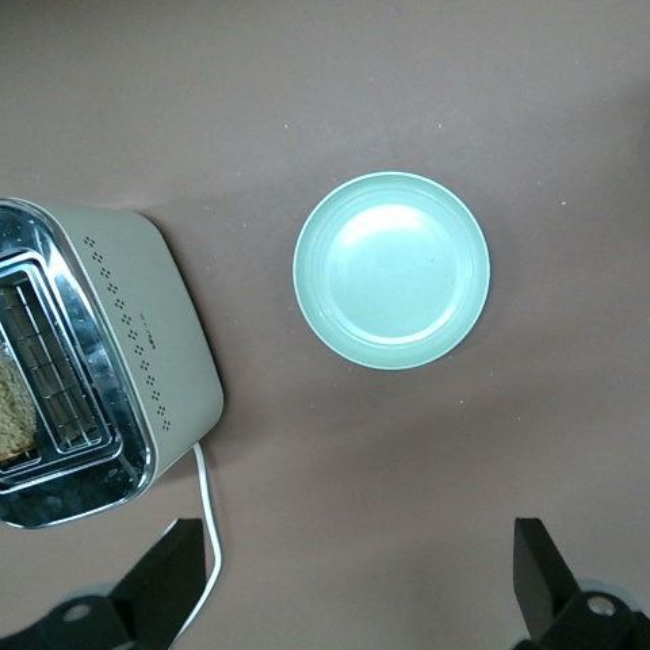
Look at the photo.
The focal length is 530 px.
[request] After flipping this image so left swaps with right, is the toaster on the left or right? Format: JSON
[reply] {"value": "right"}
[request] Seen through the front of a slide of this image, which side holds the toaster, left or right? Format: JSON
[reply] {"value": "left"}
